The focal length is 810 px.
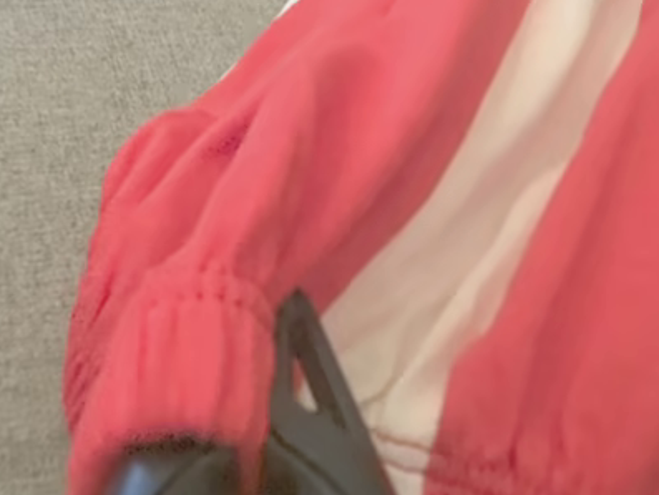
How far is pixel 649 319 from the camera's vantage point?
0.122 m

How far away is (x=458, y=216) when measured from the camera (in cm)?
13.0

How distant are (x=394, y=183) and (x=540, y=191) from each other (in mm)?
28

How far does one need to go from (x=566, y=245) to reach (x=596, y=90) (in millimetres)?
42

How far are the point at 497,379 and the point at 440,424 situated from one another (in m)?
0.010

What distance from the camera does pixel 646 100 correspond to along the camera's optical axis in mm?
151

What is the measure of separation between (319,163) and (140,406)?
2.00 inches

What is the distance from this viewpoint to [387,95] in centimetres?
13.0

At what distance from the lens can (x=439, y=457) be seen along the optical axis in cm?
10.9

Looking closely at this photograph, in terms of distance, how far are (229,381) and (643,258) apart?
0.078 m

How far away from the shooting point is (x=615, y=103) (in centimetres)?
14.9

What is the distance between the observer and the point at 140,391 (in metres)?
0.077

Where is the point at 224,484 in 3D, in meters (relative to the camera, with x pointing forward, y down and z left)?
(0.074, 0.022, 0.010)

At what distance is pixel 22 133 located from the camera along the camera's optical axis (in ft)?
0.562

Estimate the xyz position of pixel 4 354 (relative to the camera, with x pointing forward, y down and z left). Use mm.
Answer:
(140, 19, 58)

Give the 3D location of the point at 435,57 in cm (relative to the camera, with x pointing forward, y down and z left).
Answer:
(13.7, -3.2, -1.7)

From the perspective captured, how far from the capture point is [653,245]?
0.430ft

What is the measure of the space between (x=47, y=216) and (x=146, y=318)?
0.085 metres
